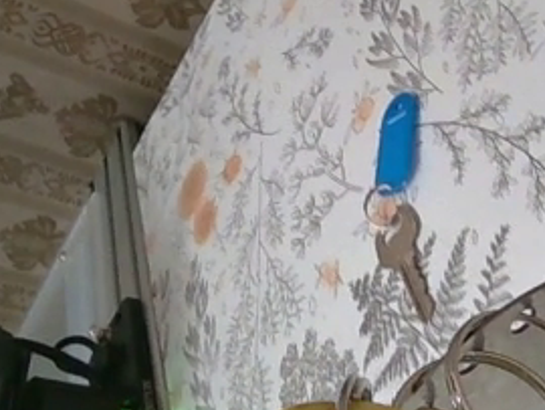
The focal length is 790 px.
Which is the more distant of the surface at (85, 150) and the surface at (277, 128)?
surface at (85, 150)
Answer this for the image: the surface at (410, 61) closer to the camera than the surface at (21, 275)? Answer yes or no.
Yes.
How far is the surface at (410, 61) from the surface at (340, 338) in inches? Leave out the unit.
4.9
Does the camera see the surface at (116, 406) from a shorter distance than the surface at (340, 338)? Answer yes or no.
No.
